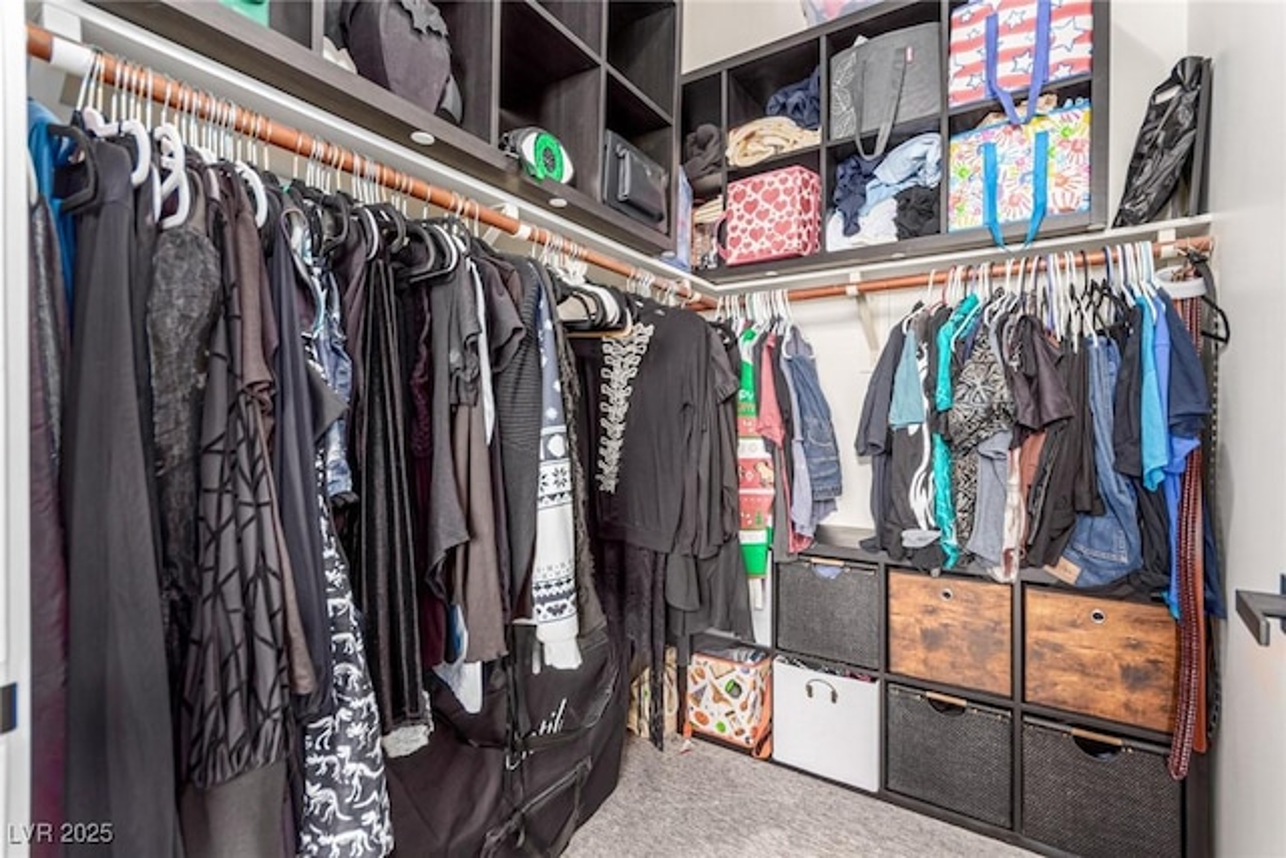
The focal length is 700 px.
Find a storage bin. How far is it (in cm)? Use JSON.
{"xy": [1100, 658], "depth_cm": 158.7}
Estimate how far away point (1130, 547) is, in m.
1.524
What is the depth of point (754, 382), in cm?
196.3
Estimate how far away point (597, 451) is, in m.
1.497
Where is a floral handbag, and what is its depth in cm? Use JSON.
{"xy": [1019, 171], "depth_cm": 166.9}
